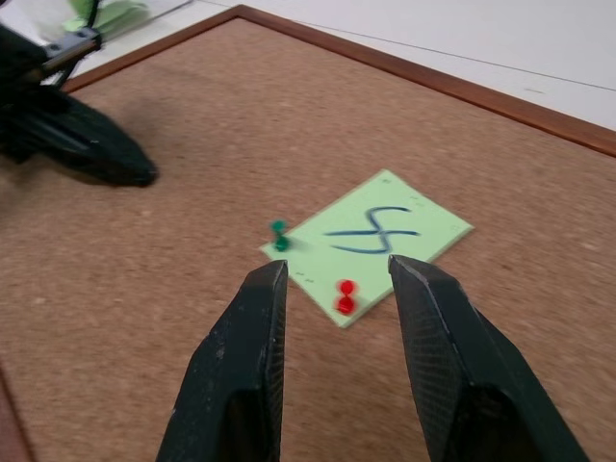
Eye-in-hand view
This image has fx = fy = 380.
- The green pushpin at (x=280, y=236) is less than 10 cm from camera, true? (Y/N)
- N
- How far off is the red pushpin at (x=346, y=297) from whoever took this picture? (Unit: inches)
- 5.7 in
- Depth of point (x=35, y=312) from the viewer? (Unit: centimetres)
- 15.8 cm
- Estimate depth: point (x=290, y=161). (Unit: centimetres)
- 20.5 cm
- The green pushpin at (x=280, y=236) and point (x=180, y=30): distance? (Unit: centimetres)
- 28.3 cm
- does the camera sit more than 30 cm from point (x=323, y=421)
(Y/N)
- N
